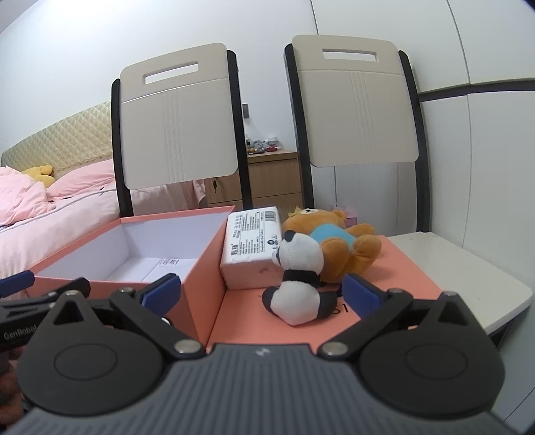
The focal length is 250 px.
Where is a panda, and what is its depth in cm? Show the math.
Position in the image: (296, 278)
Opposite edges: (292, 325), (315, 240)
Span in pixels = √((315 − 292)² + (325 − 240)²) = 88 px
Physical span ≈ 9.9 cm
Depth = focal length × physical span ÷ span in pixels = 250 × 9.9 ÷ 88 = 28.1 cm
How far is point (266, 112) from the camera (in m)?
1.32
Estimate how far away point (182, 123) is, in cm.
53.3
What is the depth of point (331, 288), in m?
0.33
